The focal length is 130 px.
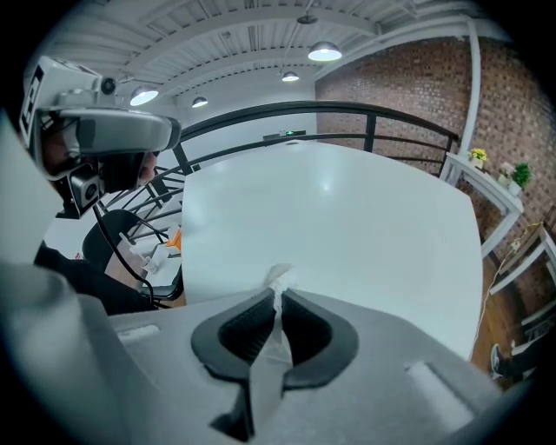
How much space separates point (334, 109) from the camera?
25.51 inches

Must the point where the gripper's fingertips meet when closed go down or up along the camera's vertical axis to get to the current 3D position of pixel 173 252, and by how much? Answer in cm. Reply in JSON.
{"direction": "down", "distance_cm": 11.0}

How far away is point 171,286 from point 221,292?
0.615 m

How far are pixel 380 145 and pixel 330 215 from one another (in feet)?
10.807

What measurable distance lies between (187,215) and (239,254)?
0.567 feet

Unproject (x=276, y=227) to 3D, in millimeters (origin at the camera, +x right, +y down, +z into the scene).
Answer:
(-5, 6, 180)

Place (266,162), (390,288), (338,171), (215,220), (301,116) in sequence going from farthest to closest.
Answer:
1. (301,116)
2. (266,162)
3. (338,171)
4. (215,220)
5. (390,288)

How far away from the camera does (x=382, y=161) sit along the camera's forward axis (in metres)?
0.322

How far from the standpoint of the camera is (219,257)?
0.153 m

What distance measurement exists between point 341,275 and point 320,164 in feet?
0.998

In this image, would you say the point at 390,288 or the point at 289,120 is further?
the point at 289,120

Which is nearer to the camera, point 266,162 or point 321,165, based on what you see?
point 321,165

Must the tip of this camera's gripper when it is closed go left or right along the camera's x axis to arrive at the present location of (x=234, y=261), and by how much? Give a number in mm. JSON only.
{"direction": "left", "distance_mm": 47}

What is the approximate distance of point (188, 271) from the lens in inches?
5.56

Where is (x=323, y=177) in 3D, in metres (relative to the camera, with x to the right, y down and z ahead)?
(0.095, -0.099, 0.271)

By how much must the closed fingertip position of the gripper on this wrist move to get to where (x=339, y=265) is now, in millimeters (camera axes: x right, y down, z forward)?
(68, -9, 19)

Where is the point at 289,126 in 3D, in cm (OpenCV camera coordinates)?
(36.4, -373.0, 440.3)

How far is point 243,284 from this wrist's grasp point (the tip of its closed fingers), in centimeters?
3.7

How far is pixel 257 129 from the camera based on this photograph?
4.229 m

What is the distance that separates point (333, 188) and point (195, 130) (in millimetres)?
909

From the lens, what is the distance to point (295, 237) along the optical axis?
0.530 ft

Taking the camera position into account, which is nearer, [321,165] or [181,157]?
[321,165]

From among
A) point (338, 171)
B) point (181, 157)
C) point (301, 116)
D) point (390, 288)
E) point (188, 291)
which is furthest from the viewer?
point (301, 116)

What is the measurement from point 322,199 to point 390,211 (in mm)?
112

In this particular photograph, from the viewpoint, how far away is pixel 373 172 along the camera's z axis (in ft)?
0.885

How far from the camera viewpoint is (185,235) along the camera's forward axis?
19.4cm

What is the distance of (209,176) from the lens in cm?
39.7
